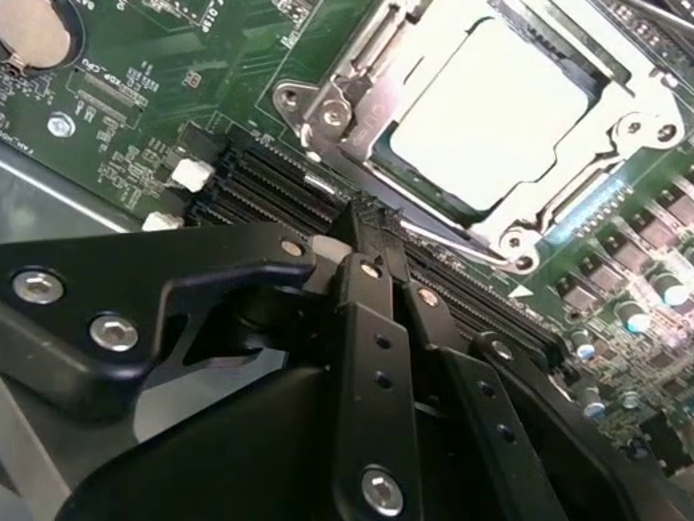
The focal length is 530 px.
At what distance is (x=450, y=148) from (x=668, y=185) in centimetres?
7.1

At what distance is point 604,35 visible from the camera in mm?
139

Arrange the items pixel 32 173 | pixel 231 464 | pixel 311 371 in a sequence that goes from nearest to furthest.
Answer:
pixel 231 464 → pixel 311 371 → pixel 32 173

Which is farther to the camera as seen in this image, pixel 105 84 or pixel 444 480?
pixel 105 84

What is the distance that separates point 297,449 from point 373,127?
0.099 m

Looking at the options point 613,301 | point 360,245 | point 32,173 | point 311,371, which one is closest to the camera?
point 311,371

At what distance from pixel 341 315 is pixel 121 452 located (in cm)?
4.5

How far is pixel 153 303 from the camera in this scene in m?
0.077

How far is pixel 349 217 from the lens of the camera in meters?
0.150

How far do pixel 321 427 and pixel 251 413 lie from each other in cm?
1.0

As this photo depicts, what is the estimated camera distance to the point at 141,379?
68 mm

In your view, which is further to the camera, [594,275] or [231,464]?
[594,275]

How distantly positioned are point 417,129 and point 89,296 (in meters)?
0.102

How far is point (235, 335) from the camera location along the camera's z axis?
10.4cm

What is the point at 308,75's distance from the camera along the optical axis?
14.7 cm

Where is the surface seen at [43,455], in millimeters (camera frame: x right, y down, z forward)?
(-36, 23, 61)

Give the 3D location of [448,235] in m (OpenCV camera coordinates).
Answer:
(0.033, -0.008, 0.172)

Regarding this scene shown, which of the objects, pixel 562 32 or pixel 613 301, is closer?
pixel 562 32

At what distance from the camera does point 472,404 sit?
88 millimetres

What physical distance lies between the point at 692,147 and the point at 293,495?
0.155 metres

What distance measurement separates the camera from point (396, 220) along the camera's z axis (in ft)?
0.532

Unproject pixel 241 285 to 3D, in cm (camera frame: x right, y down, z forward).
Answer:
(-2.0, 0.5, 9.8)

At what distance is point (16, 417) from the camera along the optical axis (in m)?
0.064
